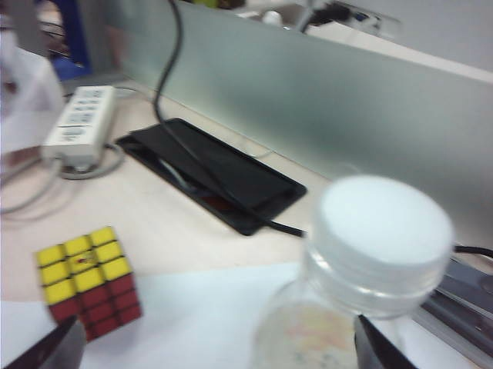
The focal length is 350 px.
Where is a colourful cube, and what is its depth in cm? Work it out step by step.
Location: (86, 276)
Opposite edges: (72, 239), (105, 333)
Span in the image = √((105 - 72)² + (333 - 239)²) = 100 px
Real span ≈ 7.8 cm
Depth = focal length · real span / span in the image = 350 · 7.8 / 100 = 27.3 cm
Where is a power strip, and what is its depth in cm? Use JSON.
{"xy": [75, 140], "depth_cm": 42.3}
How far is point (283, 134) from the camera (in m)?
0.473
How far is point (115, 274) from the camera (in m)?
0.256
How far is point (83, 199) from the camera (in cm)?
40.5
